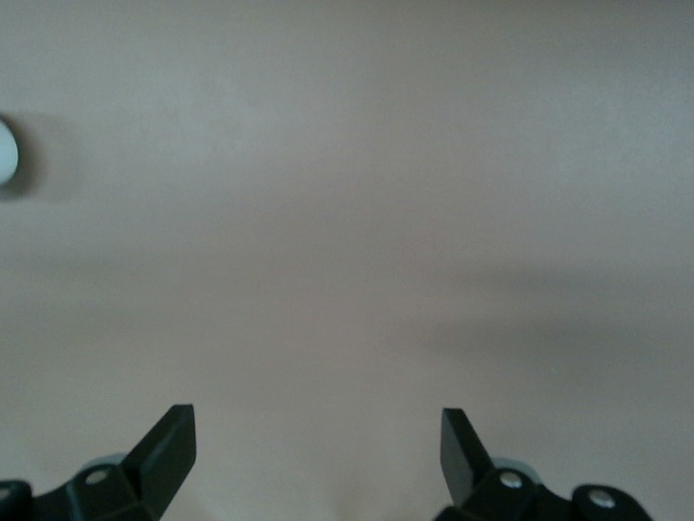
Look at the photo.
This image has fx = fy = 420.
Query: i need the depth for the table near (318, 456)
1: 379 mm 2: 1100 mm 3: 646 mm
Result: 3
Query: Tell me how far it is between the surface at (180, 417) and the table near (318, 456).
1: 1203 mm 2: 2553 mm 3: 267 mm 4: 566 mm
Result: 4
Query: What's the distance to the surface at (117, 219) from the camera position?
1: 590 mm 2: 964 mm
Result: 1
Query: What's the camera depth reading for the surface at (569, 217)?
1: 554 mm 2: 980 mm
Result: 1
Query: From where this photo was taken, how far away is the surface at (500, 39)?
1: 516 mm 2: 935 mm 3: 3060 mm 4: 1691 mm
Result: 1
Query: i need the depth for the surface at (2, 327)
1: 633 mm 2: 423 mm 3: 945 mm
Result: 1
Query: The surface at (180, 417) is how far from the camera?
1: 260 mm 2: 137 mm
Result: 2
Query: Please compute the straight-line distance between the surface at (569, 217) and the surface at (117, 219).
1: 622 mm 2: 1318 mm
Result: 1
